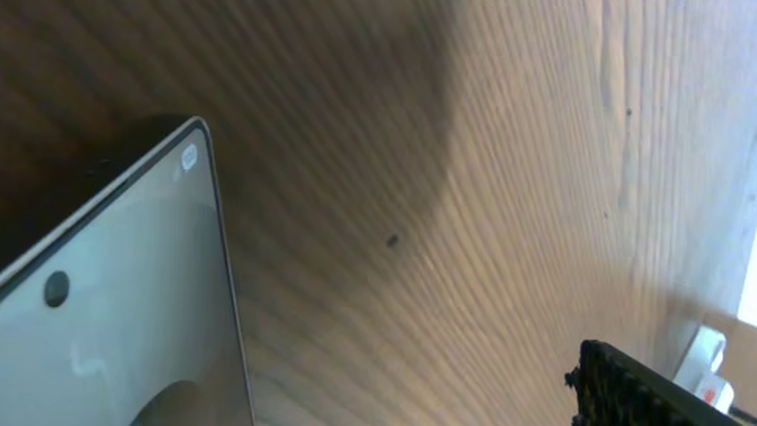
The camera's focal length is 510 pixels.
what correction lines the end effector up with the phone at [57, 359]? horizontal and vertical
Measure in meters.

0.037 m to the left, then 0.026 m up.

